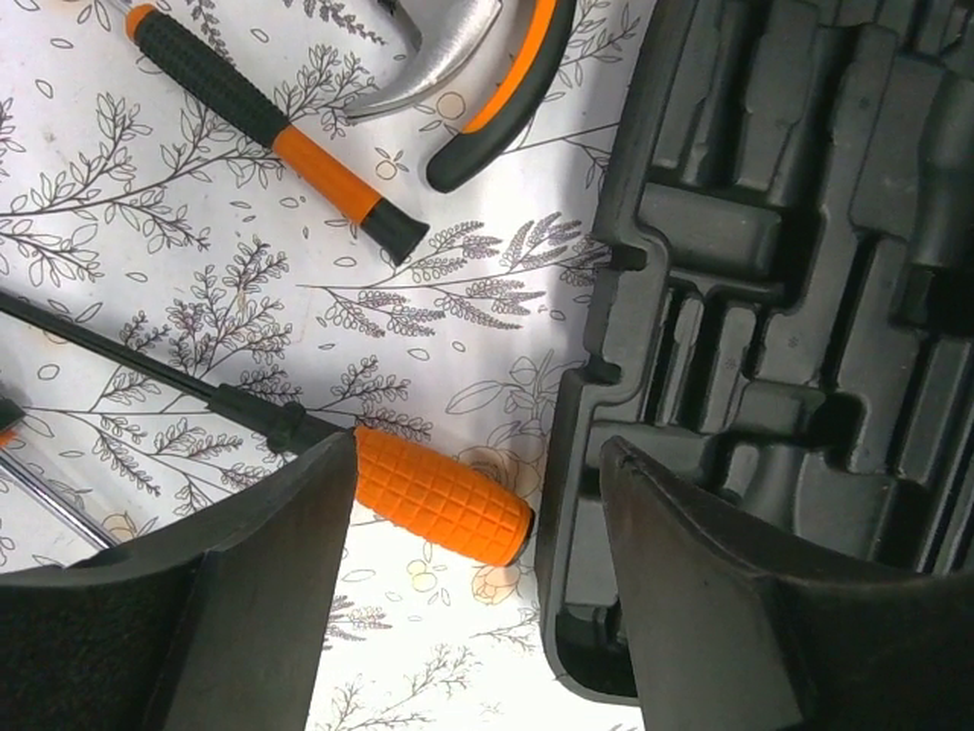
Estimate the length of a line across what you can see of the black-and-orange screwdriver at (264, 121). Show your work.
Actual size ≈ 1.1 cm
Endpoints: (251, 138), (276, 107)
Apparent size = √((276 − 251)² + (138 − 107)²) = 40 px
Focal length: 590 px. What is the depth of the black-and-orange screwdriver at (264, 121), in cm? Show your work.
Distance = focal length × actual size ÷ apparent size = 590 × 1.1 ÷ 40 = 16.2 cm
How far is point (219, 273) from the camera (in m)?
0.177
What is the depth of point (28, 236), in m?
0.166
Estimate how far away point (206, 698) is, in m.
0.072
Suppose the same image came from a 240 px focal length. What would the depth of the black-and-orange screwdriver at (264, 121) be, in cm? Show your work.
Distance = focal length × actual size ÷ apparent size = 240 × 1.1 ÷ 40 = 6.6 cm
